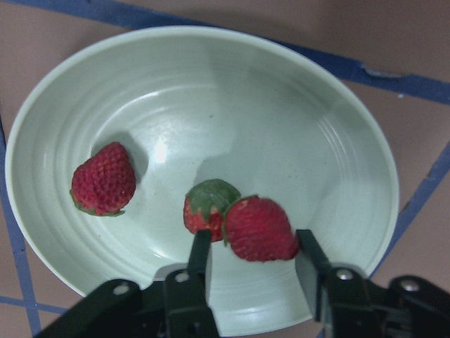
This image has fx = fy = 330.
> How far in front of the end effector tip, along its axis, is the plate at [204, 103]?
The plate at [204, 103]: 8 millimeters.
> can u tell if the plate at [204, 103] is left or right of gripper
Easy: left.
